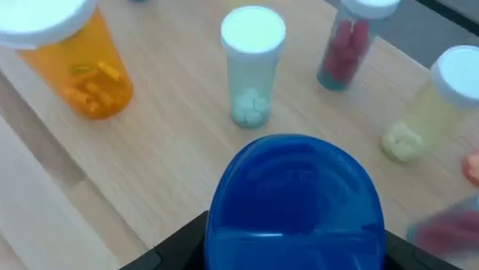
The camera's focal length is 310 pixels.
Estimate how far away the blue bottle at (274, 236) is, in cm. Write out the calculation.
Physical size ≈ 4.4 cm
Edge pixels: (206, 236), (385, 236)
Size in the image = 385 − 206 = 179 px
Distance from the camera = focal length × physical size / size in the image = 310 × 4.4 / 179 = 7.6 cm
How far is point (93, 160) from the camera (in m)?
0.169
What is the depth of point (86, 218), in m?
0.202
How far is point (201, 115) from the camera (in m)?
0.180
